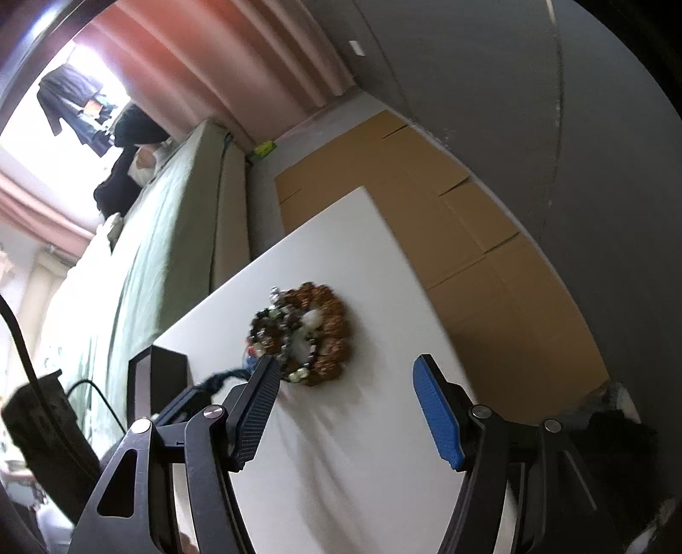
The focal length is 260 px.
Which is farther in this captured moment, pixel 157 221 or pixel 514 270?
pixel 157 221

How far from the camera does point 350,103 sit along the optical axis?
119.0 cm

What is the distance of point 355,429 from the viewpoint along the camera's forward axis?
17.3 cm

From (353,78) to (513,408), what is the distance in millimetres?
1655

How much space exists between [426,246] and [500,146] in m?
0.333

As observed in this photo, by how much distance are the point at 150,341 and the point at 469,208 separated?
0.832 metres

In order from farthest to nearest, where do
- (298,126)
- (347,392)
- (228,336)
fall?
1. (298,126)
2. (228,336)
3. (347,392)

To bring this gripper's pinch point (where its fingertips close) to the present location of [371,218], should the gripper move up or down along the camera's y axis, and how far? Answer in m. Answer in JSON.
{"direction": "up", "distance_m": 0.104}

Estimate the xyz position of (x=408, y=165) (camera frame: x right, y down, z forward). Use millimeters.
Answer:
(219, -442, 820)

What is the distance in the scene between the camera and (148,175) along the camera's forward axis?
1216 mm

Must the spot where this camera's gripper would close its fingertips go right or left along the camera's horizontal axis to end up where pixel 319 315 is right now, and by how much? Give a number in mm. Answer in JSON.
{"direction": "left", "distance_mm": 22}

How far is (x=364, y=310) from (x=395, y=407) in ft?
0.255

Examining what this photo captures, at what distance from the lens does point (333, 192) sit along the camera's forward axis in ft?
3.082

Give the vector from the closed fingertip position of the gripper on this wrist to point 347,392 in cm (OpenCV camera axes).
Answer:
(0.1, 3.8, 5.8)

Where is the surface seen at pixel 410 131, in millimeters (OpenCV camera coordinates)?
(261, -646, 888)

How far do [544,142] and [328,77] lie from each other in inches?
50.29

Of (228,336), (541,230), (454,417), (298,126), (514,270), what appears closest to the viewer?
(454,417)

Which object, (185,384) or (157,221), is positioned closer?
(185,384)

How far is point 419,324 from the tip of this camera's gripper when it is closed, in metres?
0.072

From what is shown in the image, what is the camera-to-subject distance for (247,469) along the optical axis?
0.656 feet

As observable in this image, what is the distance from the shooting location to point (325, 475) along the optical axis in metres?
0.168

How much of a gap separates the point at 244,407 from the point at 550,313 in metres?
0.629

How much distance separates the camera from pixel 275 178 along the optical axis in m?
1.193

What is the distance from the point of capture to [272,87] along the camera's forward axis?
3.371ft

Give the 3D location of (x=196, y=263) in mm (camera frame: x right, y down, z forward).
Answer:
(-383, -77, 600)

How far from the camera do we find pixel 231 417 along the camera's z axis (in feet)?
0.251

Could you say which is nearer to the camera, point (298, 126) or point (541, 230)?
point (541, 230)
